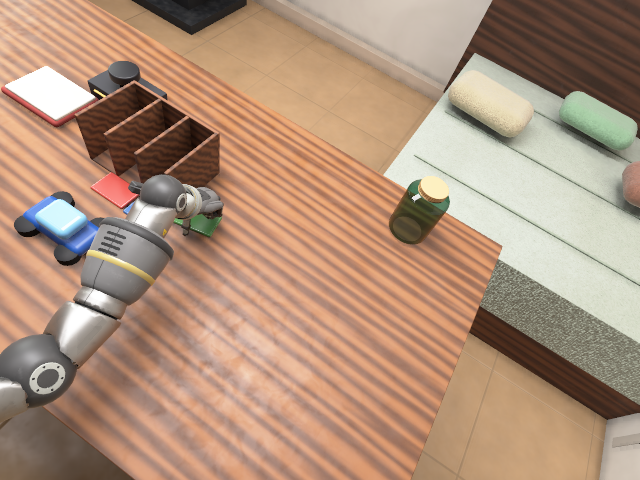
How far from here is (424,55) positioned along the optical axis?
8.436ft

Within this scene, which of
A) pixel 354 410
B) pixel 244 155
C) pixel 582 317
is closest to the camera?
pixel 354 410

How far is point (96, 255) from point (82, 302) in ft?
0.225

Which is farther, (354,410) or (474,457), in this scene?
(474,457)

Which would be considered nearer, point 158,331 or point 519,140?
point 158,331

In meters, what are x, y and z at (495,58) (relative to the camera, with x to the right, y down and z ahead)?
(0.915, -0.947, 2.125)

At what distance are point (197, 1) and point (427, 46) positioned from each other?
1.477 m

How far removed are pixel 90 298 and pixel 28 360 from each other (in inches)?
4.09

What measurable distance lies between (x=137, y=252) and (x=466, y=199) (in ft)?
4.142

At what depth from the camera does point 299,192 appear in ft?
3.289

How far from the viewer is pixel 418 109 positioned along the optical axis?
2.590 metres

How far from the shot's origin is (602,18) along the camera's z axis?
5.880ft

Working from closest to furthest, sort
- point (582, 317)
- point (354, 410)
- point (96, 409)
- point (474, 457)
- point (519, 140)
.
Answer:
point (96, 409) < point (354, 410) < point (582, 317) < point (474, 457) < point (519, 140)

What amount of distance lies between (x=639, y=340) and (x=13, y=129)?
1.897 meters

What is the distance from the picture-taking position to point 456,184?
1.576 m

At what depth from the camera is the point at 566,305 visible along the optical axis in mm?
1395

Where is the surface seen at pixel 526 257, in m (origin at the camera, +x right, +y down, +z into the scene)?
(0.732, 0.062, 1.444)

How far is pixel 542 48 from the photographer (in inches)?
78.18

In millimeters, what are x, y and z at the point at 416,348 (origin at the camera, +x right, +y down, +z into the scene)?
(199, 224, 840)

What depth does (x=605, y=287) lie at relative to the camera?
1.444 meters

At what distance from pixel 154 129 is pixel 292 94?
5.322 ft

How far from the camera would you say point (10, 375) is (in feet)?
1.655
